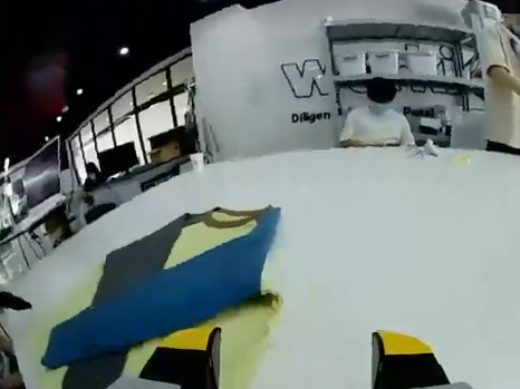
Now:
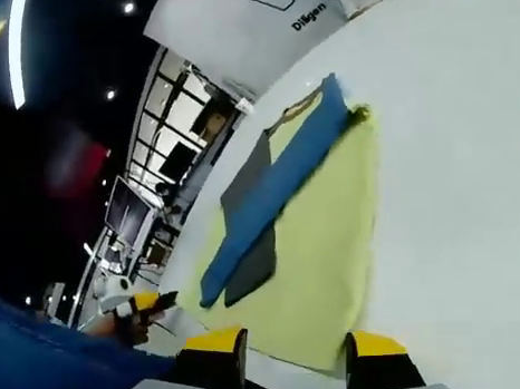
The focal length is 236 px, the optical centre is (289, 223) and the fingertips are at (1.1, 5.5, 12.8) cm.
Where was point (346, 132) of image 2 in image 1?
[245, 306]
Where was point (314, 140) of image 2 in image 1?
[219, 280]
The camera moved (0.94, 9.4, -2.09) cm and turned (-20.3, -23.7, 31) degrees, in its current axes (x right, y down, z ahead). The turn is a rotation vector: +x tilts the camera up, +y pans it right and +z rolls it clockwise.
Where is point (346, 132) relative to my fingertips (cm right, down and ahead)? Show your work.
Match in image 1: (245, 306)
Lens distortion: too large to triangulate
Depth ≈ 24.3 cm
Right of the camera ≈ 6.3 cm
Down from the camera ≈ -10.2 cm
Offset = (right, down, depth) − fingertips = (6.3, -10.2, 24.3) − (1.1, 5.5, 12.8) = (5.2, -15.7, 11.5) cm
If I closed now, would that point be between the fingertips? no
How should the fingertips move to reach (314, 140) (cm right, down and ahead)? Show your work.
Match in image 1: (219, 280)
Lens distortion: too large to triangulate
Depth ≈ 27.5 cm
Right of the camera ≈ 3.0 cm
Down from the camera ≈ -10.1 cm
Offset = (right, down, depth) − fingertips = (3.0, -10.1, 27.5) − (1.1, 5.5, 12.8) = (1.9, -15.6, 14.7) cm
If I closed now, would that point be between the fingertips? no
